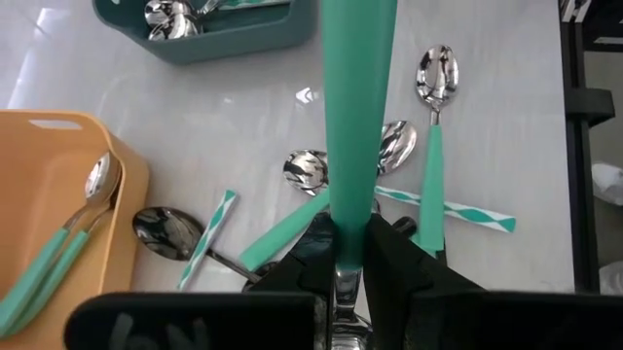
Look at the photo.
### Does the solid teal-handled utensil at (x=355, y=116) appear closer to the camera than the spot at pixel (x=566, y=128) in this picture? True or false?
true

### depth of the spot at pixel (x=403, y=169)
29.0 cm

### Give the depth of the spot at pixel (x=573, y=87) relative to the camera.
29.5 cm

### Compare the depth of the spot at pixel (x=274, y=287) and the spot at pixel (x=498, y=217); which is closer to the camera?
the spot at pixel (x=274, y=287)

